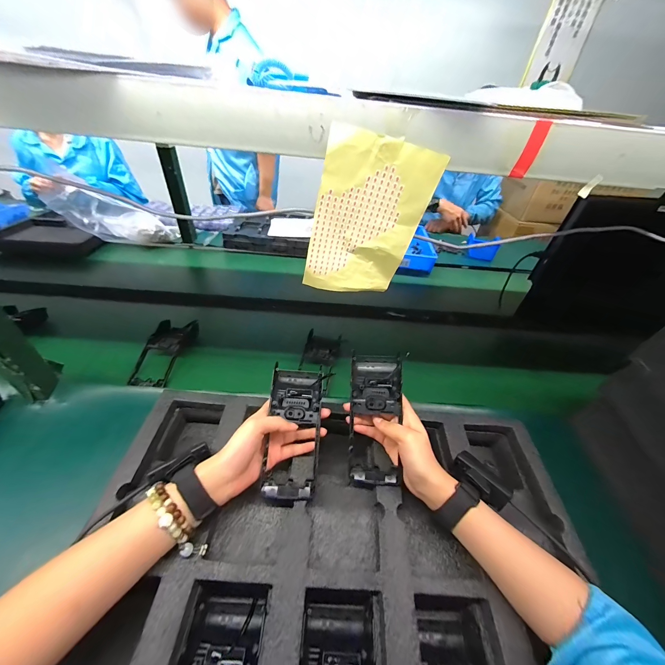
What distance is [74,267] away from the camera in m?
0.95

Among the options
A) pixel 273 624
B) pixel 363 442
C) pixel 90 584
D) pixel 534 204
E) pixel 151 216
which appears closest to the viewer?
pixel 90 584

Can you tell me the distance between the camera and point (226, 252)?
1.03 meters

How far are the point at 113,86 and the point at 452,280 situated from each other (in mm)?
924

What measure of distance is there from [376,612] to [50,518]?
474 millimetres

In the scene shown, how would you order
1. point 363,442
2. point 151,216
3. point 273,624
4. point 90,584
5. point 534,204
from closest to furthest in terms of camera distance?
point 90,584 < point 273,624 < point 363,442 < point 151,216 < point 534,204

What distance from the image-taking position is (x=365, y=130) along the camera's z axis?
27.2cm

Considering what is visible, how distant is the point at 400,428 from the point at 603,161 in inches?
14.34

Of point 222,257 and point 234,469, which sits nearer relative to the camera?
point 234,469

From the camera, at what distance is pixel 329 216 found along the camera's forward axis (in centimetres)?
32.7

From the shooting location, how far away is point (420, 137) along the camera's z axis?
27.6 centimetres

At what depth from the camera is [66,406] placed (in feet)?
1.61

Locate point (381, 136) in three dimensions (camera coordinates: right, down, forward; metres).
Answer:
(0.048, -0.193, 0.277)

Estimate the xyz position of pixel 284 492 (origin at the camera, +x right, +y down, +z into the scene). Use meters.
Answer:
(-0.061, 0.201, 0.353)

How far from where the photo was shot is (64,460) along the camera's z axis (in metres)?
0.44

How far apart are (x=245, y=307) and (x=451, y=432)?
0.62 meters

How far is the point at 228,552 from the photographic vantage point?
0.33 m

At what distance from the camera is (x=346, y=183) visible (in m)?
0.30

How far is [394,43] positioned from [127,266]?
1.87 meters

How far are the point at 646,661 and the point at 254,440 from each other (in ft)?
1.30

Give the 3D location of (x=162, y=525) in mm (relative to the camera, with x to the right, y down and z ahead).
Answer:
(-171, 195, 283)

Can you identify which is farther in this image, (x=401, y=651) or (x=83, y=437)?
(x=83, y=437)

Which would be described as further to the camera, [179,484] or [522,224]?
[522,224]
